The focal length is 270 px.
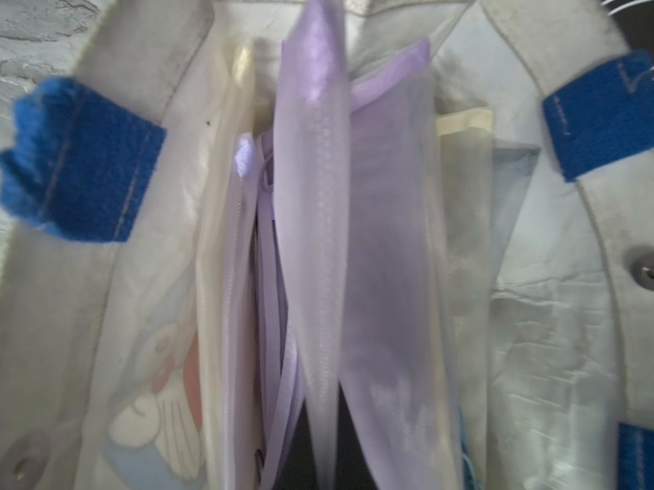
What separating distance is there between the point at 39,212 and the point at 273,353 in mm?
91

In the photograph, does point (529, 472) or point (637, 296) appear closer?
point (637, 296)

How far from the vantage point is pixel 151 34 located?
79mm

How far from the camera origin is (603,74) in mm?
106

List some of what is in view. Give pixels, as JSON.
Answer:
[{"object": "purple translucent pencil pouch", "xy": [315, 212]}]

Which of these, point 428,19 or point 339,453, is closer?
point 339,453

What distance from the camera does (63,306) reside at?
0.073m

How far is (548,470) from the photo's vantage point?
13.1 centimetres

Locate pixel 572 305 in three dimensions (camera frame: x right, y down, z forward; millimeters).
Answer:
(120, 28, 135)

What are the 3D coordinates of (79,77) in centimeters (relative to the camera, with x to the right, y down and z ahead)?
(-6.0, -3.8, 6.6)

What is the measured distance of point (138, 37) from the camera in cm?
7.6

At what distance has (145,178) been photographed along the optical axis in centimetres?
8.6

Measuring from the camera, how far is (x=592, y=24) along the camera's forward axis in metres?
0.105

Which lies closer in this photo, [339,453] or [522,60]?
[339,453]

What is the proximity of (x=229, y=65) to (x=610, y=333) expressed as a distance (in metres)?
0.196

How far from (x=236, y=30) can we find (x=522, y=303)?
0.191 m

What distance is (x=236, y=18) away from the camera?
0.105 meters
